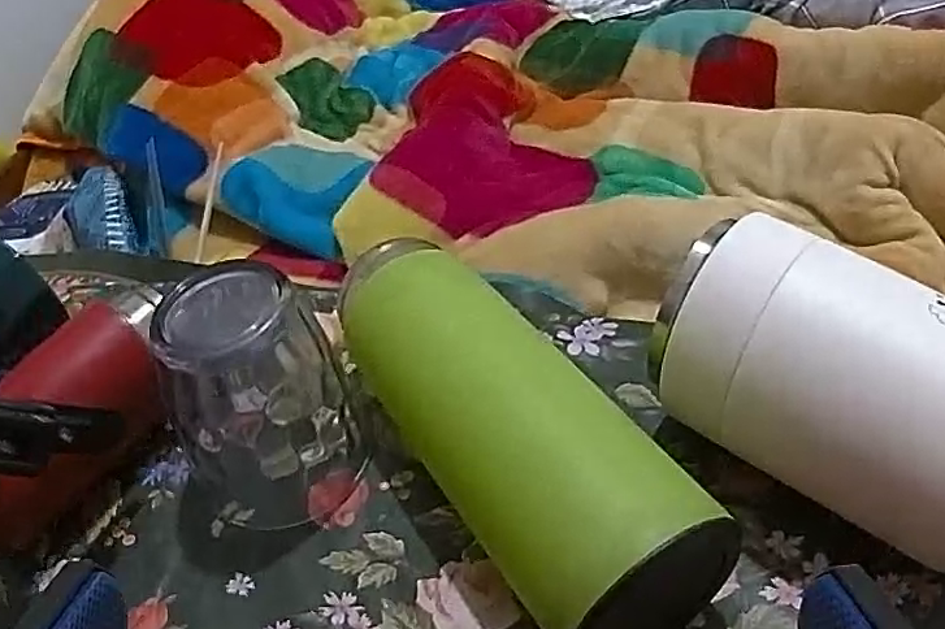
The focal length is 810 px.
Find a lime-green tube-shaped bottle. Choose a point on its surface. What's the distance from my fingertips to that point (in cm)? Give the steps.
Where the fingertips would meet: pixel (458, 573), depth ≈ 12.9 cm
Lime-green tube-shaped bottle: pixel (606, 537), depth ≈ 21.0 cm
Forward = object depth − fingertip depth = 21.0 − 12.9 = 8.1 cm
Right of the fingertips ≈ 4.0 cm
Down from the fingertips ≈ 1.4 cm
Straight-line distance = √(forward² + right² + down²) = √(8.1² + 4.0² + 1.4²) = 9.1 cm
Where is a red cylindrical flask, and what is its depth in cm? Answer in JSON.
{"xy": [92, 361], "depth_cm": 30.6}
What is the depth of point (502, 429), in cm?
24.8
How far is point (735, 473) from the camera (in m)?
0.29
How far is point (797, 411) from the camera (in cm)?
23.5
